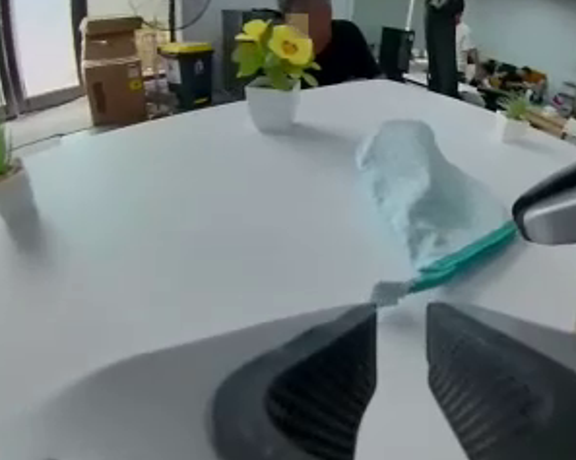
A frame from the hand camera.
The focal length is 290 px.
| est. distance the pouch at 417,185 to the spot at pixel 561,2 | 6.25 m |
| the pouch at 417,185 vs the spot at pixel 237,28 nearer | the pouch at 417,185 |
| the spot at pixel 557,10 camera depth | 2.63 m |
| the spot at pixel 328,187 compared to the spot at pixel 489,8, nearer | the spot at pixel 328,187 |
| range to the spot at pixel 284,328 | 0.09 m |
